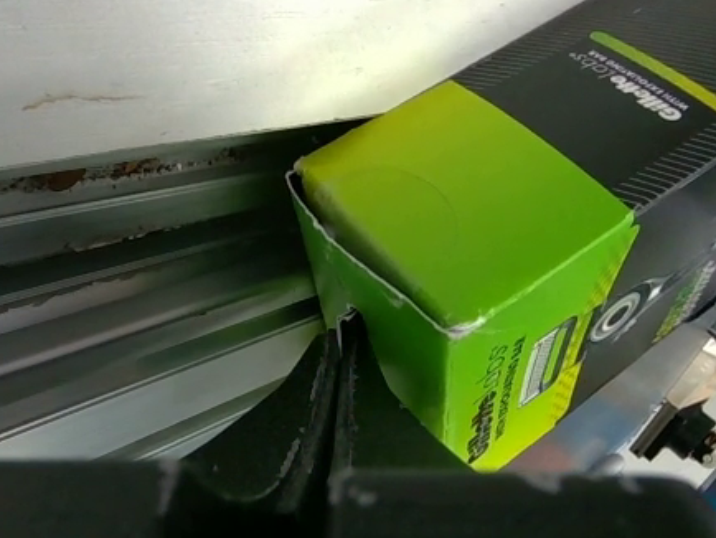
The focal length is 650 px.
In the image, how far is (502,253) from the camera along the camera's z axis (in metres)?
0.119

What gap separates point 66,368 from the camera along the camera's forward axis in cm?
13.3

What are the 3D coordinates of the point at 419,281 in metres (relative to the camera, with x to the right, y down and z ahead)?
(0.011, 0.002, 0.116)

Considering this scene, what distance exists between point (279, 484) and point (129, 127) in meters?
0.066

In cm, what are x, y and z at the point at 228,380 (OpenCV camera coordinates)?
(-3.4, 2.9, 16.9)

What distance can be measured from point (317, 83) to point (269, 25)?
18 millimetres

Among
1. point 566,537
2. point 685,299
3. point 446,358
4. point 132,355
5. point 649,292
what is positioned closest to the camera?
point 566,537

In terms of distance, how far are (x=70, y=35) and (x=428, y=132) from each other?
0.236ft

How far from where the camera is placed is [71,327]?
0.132m

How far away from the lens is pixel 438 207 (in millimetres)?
125

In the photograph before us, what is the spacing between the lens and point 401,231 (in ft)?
0.400

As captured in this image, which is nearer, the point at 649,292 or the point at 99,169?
the point at 99,169

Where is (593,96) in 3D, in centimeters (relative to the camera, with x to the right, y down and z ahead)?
(5.2, -3.8, 14.2)

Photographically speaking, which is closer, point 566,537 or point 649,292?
point 566,537

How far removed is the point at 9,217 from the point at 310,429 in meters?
0.070

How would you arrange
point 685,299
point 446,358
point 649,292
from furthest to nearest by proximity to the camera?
point 685,299 > point 649,292 > point 446,358

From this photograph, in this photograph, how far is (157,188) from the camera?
0.131 meters

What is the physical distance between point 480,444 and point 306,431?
8.3cm

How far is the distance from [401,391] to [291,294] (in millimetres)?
40

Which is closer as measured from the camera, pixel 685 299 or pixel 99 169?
pixel 99 169

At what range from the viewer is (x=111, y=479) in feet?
0.109

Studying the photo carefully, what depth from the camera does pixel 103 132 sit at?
10.3 centimetres

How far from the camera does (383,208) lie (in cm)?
12.5
